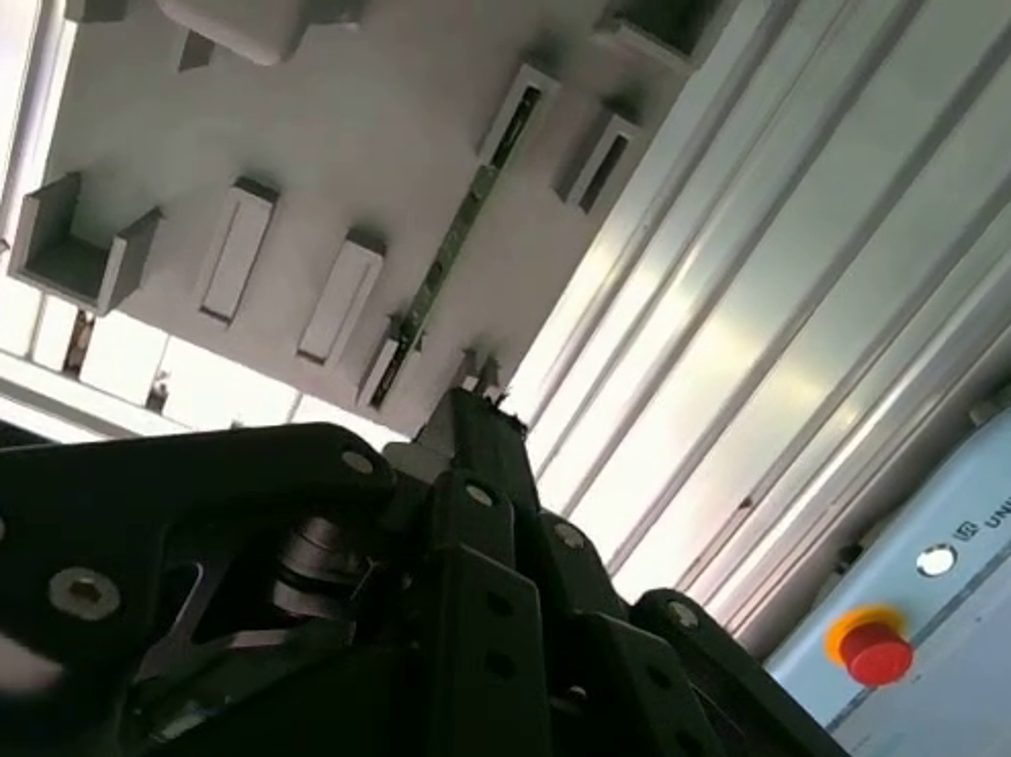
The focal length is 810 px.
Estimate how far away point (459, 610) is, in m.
0.087
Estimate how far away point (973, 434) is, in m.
0.340
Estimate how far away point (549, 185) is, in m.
0.314
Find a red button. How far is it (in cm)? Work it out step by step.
Pixel: (874, 653)
Endpoints: (850, 630), (900, 679)
Apparent size = sqrt((900 - 850)^2 + (679 - 630)^2) = 70 px
Actual size: about 3.1 cm
Distance = focal length * actual size / apparent size = 810 * 3.1 / 70 = 35.9 cm
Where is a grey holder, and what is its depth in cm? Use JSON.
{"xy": [97, 277], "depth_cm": 31.6}
